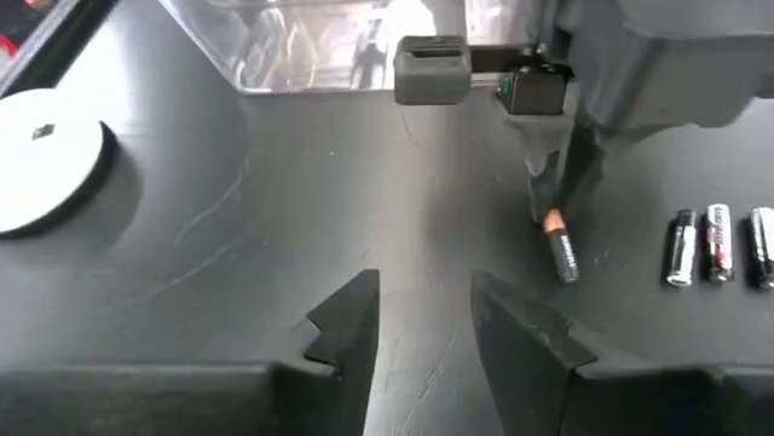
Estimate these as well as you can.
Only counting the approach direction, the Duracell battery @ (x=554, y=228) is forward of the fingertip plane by 12 cm.
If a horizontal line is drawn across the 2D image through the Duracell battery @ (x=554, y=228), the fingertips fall below it.
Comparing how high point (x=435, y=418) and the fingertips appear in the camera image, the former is lower.
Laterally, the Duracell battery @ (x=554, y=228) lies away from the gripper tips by 8 cm right.
